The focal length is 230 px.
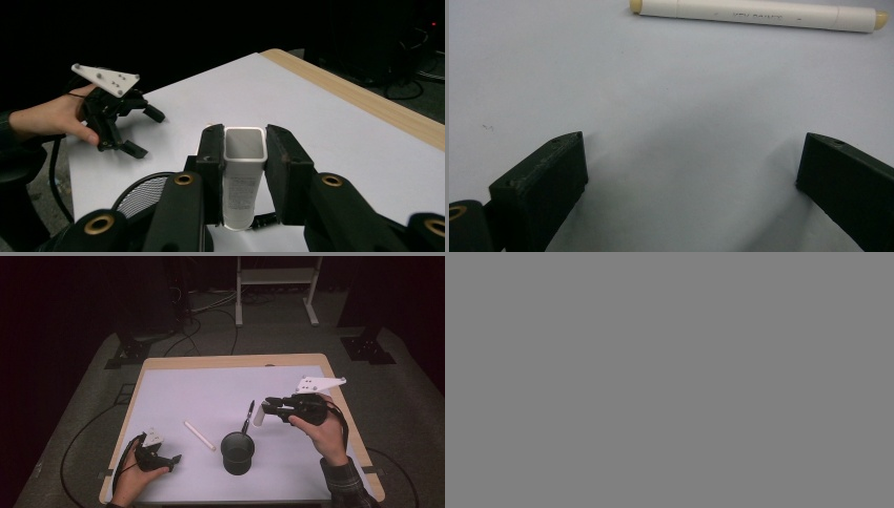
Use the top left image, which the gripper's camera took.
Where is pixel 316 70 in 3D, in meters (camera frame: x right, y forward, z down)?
(0.242, 0.584, -0.144)

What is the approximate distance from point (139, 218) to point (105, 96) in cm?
33.5

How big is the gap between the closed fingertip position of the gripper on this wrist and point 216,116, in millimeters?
336

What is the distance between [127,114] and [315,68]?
0.469 m

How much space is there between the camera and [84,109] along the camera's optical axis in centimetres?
35.9

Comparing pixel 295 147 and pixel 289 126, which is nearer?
pixel 295 147

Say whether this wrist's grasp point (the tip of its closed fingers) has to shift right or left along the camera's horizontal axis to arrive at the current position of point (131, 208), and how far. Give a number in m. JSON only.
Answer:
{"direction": "left", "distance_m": 0.100}

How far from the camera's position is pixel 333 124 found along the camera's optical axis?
404 millimetres

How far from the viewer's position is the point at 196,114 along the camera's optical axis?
1.506 feet

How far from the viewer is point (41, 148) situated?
0.395m

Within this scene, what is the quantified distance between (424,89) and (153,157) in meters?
1.876

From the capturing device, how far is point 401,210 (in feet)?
0.928

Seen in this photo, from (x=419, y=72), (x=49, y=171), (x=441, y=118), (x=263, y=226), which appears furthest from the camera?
(x=419, y=72)

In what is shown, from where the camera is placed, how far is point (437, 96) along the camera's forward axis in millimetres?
1452

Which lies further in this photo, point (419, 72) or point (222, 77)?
point (419, 72)

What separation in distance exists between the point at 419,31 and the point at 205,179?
6.253 feet

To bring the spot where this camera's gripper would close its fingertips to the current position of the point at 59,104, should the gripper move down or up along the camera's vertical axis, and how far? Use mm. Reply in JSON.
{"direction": "up", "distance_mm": 40}

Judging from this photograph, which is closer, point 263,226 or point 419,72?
point 263,226

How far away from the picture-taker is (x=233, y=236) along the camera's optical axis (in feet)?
0.915

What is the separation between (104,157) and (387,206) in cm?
43.2

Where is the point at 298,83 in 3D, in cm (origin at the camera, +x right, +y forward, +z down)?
(17.1, 51.0, -9.5)

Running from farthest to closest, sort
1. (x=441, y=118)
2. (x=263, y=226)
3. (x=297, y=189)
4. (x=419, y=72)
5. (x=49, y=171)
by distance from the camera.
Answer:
(x=419, y=72)
(x=441, y=118)
(x=49, y=171)
(x=263, y=226)
(x=297, y=189)

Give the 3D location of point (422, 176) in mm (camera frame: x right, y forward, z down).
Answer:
(277, 313, 71)

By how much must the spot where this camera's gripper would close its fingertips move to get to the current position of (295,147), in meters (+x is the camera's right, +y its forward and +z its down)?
(0.017, -0.032, 0.001)

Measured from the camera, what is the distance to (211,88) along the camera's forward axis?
1.721ft

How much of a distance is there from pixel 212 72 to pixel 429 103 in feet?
5.136

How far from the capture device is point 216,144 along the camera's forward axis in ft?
0.279
